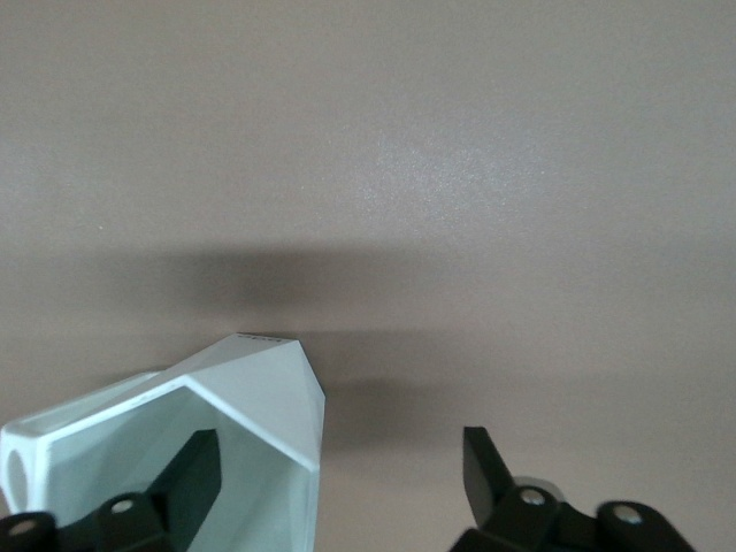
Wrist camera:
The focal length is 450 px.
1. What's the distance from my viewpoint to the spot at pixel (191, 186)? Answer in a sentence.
The camera is separated from the spot at pixel (191, 186) by 20.9 cm.
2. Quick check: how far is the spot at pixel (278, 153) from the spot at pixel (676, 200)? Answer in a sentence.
distance from the spot at pixel (278, 153) to the spot at pixel (676, 200) is roughly 18.7 cm
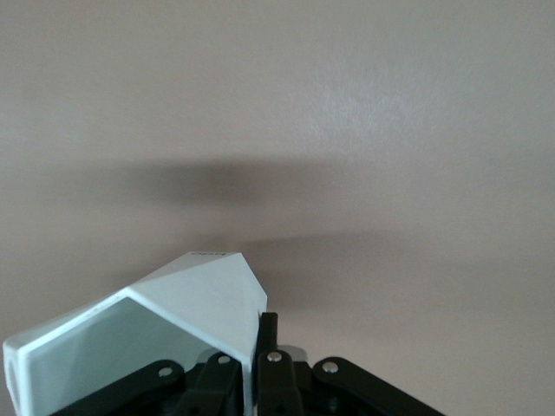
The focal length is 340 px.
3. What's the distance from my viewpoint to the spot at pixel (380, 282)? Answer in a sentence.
The camera is separated from the spot at pixel (380, 282) by 23.9 cm.
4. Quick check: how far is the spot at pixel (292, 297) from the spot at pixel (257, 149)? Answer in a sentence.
distance from the spot at pixel (292, 297) to the spot at pixel (257, 149) is roughly 11.0 cm
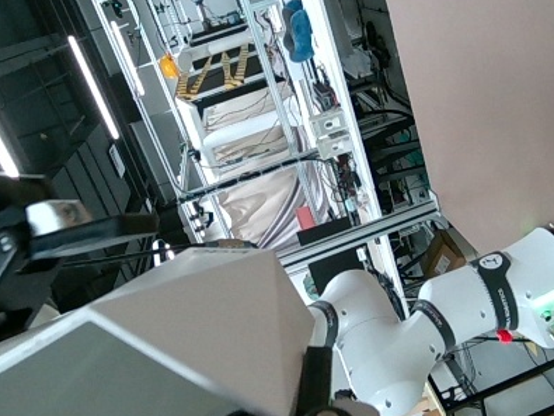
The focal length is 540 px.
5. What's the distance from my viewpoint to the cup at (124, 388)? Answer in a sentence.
The camera is separated from the cup at (124, 388) by 16.4 cm.
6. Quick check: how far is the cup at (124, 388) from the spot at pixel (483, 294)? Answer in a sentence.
distance from the cup at (124, 388) to the spot at pixel (483, 294) is roughly 85.6 cm
